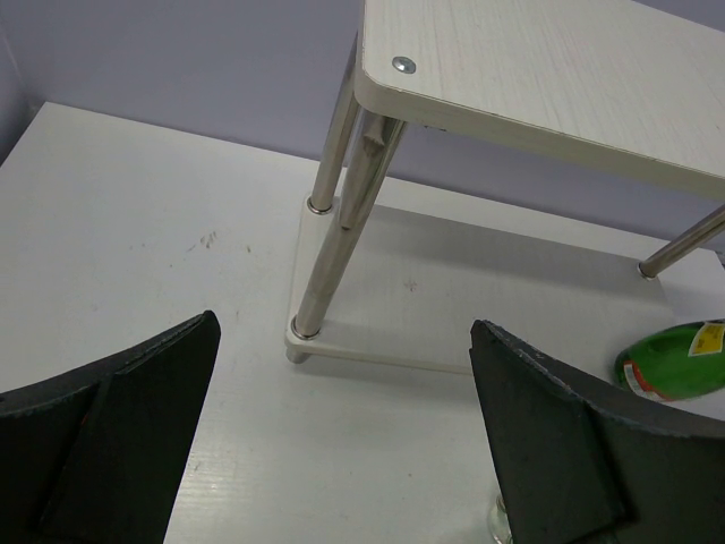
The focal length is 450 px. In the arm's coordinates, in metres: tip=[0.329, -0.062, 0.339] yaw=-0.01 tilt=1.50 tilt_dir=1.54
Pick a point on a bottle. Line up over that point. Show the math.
Bottle: pixel (675, 363)
Going straight down, the gripper lands at: (257, 490)
Error right in the image ≈ 0.385 m
Error up in the image ≈ 0.117 m
Image right, in the arm's axes = (cos(yaw), sin(yaw)) = (cos(-0.01), sin(-0.01)) = (1.000, -0.010)
Image up, in the arm's axes = (-sin(yaw), cos(yaw)) = (0.010, 1.000)
Move = error right × image right + error up × image up = 0.385 × (1.000, -0.010) + 0.117 × (0.010, 1.000) = (0.386, 0.113) m
New position = tip + move = (0.329, -0.062) + (0.386, 0.113) = (0.715, 0.051) m
Distance to move = √(0.386² + 0.113²) = 0.402 m
Lined up before the move (within 0.02 m)? 0.402 ≥ 0.02, so no
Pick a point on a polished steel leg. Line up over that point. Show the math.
Polished steel leg: pixel (381, 133)
Going straight down, the gripper lands at: (257, 490)
Error right in the image ≈ 0.017 m
Error up in the image ≈ 0.117 m
Image right, in the arm's axes = (cos(yaw), sin(yaw)) = (cos(-0.01), sin(-0.01)) = (1.000, -0.010)
Image up, in the arm's axes = (-sin(yaw), cos(yaw)) = (0.010, 1.000)
Move = error right × image right + error up × image up = 0.017 × (1.000, -0.010) + 0.117 × (0.010, 1.000) = (0.018, 0.117) m
New position = tip + move = (0.329, -0.062) + (0.018, 0.117) = (0.347, 0.055) m
Distance to move = √(0.018² + 0.117²) = 0.118 m
Lined up before the move (within 0.02 m)? 0.118 ≥ 0.02, so no
